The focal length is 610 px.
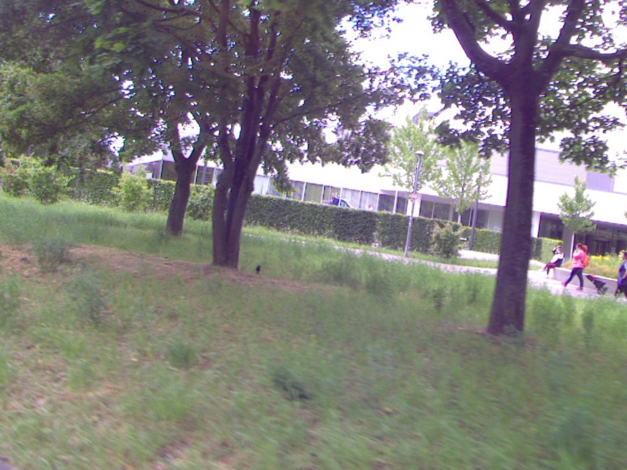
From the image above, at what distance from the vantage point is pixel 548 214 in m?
48.5

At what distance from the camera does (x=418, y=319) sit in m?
7.93

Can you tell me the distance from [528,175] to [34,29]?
6.76 metres

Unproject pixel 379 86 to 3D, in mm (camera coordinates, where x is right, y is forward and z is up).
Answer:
(1029, 9310, 2204)

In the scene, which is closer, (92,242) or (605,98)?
(605,98)

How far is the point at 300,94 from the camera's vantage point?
9.62m

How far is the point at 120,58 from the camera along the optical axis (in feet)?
22.3

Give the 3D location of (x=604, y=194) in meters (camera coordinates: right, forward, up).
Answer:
(23.21, 46.27, 3.10)

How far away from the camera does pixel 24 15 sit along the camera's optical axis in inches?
312

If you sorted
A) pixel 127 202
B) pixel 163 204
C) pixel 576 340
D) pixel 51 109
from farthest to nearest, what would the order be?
1. pixel 163 204
2. pixel 127 202
3. pixel 51 109
4. pixel 576 340

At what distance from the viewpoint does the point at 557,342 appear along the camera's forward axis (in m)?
7.49

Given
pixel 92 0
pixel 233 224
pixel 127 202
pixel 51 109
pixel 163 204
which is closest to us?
pixel 92 0

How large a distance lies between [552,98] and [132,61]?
7.80 meters

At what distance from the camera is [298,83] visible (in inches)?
385

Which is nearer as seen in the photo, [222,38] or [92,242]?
[222,38]

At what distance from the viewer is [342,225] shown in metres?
27.6

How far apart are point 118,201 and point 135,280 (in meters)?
18.3

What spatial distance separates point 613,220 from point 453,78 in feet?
133

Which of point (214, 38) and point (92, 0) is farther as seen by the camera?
point (214, 38)

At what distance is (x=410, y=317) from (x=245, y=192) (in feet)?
12.4

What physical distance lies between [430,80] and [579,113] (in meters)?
2.91

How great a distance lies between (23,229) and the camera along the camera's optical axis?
12.2 metres

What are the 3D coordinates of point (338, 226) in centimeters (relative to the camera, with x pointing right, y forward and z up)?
(118, 2759, 37)
